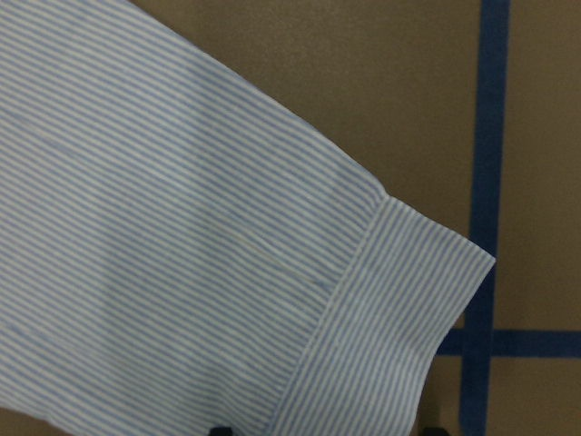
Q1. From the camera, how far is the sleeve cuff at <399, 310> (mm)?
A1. Approx. 141 millimeters

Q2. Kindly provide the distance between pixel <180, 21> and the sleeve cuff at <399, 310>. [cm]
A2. Approx. 12.2 centimeters

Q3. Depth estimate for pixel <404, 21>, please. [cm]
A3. Approx. 14.1 centimeters

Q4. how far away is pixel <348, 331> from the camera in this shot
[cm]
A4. Approx. 14.0 centimeters

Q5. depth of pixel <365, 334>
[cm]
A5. Approx. 14.0 centimeters

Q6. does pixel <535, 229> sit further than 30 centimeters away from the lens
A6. No

